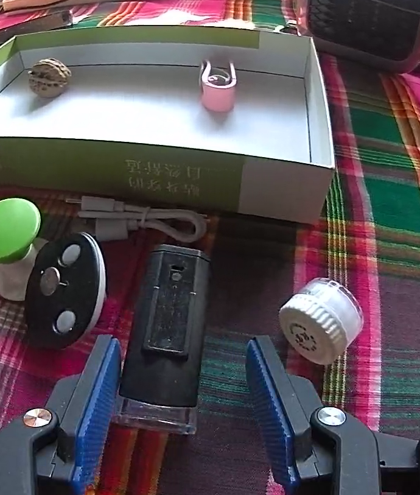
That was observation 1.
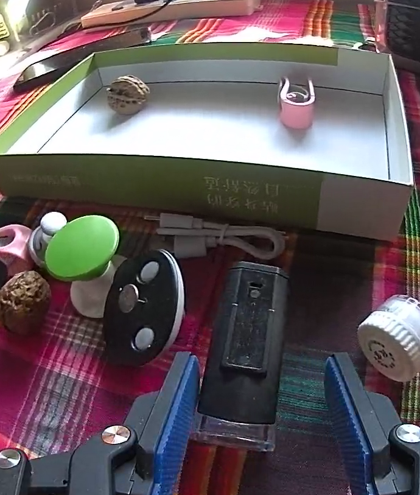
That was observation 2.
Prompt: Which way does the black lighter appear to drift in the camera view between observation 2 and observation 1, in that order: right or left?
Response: Left.

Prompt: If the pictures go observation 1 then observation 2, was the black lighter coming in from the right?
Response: No.

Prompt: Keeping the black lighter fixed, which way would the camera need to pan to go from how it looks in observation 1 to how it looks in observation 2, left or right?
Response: Left.

